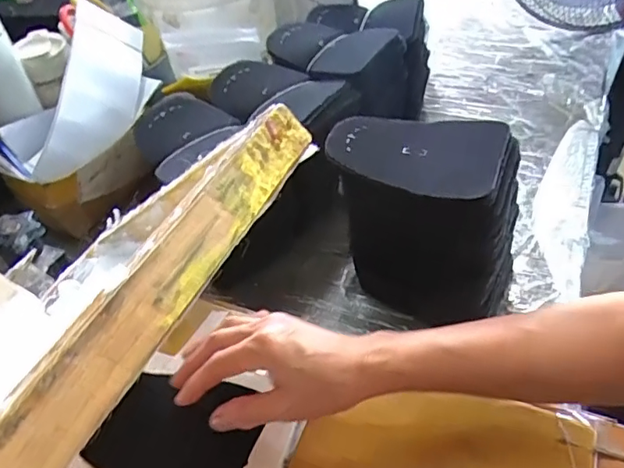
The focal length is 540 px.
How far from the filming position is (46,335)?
0.403 m

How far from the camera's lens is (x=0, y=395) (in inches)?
14.73

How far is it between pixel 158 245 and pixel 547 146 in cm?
59.6

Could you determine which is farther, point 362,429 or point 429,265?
point 429,265

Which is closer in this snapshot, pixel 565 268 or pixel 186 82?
pixel 565 268

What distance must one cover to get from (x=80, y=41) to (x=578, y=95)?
656 millimetres

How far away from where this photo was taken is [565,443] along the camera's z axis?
1.263ft

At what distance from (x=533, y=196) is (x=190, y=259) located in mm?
487

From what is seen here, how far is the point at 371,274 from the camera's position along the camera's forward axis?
0.527 meters

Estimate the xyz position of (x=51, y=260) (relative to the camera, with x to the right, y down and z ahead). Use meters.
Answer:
(-0.231, 0.024, 0.479)

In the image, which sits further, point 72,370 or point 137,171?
point 137,171

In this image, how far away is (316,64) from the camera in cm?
59.2

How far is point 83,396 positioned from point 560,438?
0.332 meters

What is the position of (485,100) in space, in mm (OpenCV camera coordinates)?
(251, -194, 784)

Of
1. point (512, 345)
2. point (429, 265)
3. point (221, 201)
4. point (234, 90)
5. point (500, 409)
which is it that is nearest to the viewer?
point (221, 201)

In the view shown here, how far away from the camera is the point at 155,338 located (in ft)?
0.758

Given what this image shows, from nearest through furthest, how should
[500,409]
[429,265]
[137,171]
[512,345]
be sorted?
[512,345], [500,409], [429,265], [137,171]

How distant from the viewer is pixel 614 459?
1.232ft

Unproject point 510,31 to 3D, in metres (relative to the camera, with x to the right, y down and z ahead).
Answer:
(0.329, -0.335, 0.898)

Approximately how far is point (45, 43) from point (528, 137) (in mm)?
660

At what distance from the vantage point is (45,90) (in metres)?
0.729

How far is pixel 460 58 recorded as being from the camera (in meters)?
0.863

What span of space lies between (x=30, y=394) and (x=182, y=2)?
2.200ft
